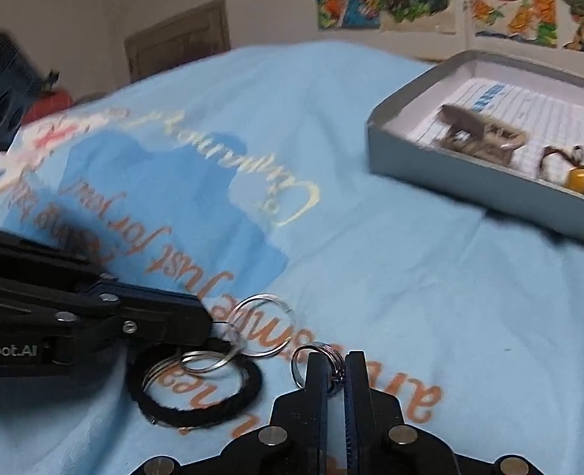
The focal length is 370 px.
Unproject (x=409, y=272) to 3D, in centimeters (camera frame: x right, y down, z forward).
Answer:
(5.4, 1.6, 16.2)

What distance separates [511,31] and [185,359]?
1.176m

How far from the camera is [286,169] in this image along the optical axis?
0.252 meters

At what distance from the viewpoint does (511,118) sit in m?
0.273

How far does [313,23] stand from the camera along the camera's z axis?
1.211 meters

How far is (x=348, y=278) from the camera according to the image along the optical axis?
6.47 inches

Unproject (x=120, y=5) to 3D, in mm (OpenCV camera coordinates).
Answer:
(-1113, -1479, 1790)

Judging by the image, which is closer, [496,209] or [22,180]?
[496,209]

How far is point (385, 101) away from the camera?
25.5 cm

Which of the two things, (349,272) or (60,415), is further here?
(349,272)

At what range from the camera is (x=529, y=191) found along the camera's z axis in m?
0.168

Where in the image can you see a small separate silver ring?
(337,371)

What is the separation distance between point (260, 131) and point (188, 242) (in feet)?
0.429

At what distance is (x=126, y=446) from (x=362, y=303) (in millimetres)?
112

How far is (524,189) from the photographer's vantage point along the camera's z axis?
0.170 meters

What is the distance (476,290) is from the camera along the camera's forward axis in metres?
0.146

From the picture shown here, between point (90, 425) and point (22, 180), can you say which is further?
point (22, 180)

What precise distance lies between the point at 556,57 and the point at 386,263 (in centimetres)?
108.4
